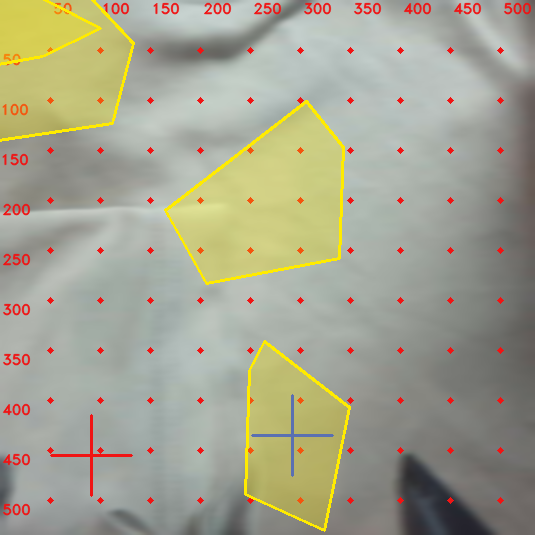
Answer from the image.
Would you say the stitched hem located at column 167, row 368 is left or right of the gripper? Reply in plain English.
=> Left!
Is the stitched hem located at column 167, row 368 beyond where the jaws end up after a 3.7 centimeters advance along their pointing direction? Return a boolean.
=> true
